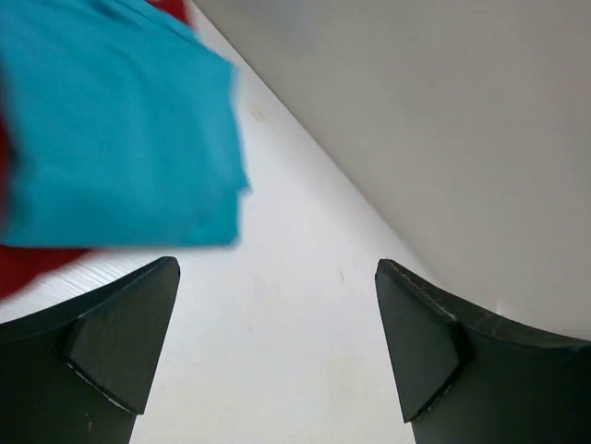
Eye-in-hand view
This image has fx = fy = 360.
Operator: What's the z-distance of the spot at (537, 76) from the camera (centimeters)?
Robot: It's 41.2 centimeters away.
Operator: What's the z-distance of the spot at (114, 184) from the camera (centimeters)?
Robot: It's 30.6 centimeters away.
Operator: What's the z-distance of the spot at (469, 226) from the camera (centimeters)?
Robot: It's 62.5 centimeters away.
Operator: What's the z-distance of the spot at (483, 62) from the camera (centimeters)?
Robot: It's 41.8 centimeters away.
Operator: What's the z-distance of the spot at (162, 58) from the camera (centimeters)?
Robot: It's 37.3 centimeters away.
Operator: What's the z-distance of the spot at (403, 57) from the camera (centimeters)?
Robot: It's 43.9 centimeters away.
